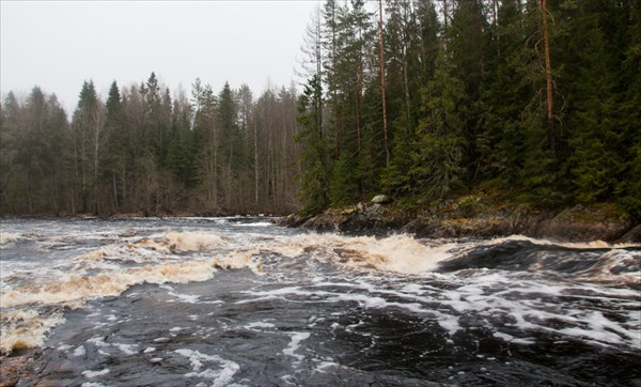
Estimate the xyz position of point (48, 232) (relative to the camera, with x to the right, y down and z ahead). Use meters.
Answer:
(-15.83, 2.27, 23.59)

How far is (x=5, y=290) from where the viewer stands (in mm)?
8688

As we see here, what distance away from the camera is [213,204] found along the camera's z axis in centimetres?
4869

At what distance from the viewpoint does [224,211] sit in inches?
1860

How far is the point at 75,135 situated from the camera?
54000mm

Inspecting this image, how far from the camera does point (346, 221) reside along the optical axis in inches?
1011

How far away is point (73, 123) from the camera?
58.3m

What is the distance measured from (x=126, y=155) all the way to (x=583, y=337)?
58.4 m

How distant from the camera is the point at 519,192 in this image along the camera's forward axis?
19.2m

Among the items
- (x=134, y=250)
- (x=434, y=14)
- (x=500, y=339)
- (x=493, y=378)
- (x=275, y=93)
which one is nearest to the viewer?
(x=493, y=378)

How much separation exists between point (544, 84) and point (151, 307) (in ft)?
65.0

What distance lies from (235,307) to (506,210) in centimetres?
1472

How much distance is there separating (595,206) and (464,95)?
1000cm

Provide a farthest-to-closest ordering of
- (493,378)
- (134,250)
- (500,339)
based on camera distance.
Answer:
(134,250) → (500,339) → (493,378)

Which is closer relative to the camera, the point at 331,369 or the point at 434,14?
the point at 331,369

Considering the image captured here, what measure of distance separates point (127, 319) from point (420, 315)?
4920 millimetres

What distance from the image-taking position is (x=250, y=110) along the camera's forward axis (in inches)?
2579

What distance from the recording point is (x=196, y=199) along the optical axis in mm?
52406

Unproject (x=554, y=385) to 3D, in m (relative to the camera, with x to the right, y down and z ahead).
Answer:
(2.44, 2.00, 4.22)

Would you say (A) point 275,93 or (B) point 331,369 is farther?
(A) point 275,93

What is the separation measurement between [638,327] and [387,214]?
18.5 meters

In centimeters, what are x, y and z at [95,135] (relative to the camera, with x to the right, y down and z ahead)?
(-2854, -739, 5144)

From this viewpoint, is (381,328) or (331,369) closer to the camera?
(331,369)
